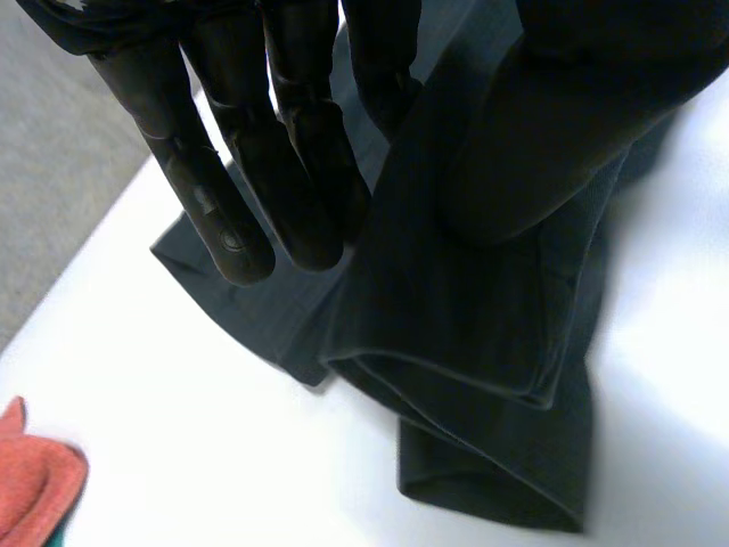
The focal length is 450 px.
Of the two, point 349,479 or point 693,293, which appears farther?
point 349,479

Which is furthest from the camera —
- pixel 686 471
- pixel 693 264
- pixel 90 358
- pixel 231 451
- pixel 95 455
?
pixel 90 358

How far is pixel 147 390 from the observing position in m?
0.36

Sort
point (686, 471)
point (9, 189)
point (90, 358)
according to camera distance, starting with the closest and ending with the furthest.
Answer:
point (686, 471), point (90, 358), point (9, 189)

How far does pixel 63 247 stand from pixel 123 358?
1.104 feet

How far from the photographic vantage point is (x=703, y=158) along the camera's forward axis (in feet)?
0.68

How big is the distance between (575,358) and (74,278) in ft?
2.09

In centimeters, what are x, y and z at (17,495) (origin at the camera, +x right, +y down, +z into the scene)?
(-26.5, 16.6, 33.9)

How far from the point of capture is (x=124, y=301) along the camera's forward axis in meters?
0.47

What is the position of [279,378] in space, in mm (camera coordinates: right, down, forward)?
(-55, 65, 285)

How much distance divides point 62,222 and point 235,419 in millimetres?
518

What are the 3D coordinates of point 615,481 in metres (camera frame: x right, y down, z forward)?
(0.092, 0.075, 0.163)

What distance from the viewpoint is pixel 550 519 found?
16.7 cm

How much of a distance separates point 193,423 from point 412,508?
0.587ft

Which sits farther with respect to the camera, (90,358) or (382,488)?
(90,358)

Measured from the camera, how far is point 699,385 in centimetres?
16.6

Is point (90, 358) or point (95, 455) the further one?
point (90, 358)

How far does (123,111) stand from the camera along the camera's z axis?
64.9cm

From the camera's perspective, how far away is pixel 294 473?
0.24 metres

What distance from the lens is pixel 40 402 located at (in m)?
0.46

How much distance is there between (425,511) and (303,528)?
68 millimetres

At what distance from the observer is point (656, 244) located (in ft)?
0.65

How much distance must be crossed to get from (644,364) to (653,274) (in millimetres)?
42
